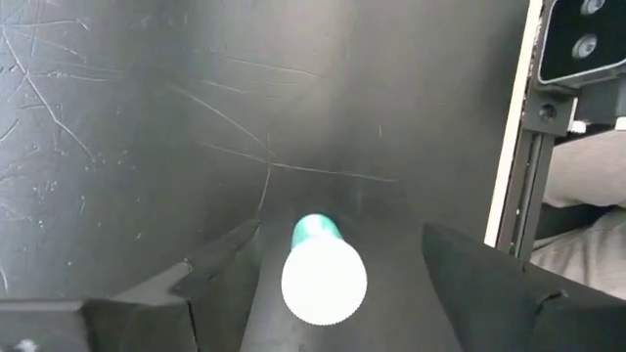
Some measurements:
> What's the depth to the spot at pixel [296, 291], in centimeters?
10 centimeters
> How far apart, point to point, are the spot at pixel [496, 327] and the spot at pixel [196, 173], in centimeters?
13 centimeters
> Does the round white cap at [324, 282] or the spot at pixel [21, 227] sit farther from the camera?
the spot at pixel [21, 227]
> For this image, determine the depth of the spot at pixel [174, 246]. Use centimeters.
15 centimeters
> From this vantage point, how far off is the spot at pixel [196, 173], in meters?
0.15 meters
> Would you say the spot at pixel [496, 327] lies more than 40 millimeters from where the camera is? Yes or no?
yes
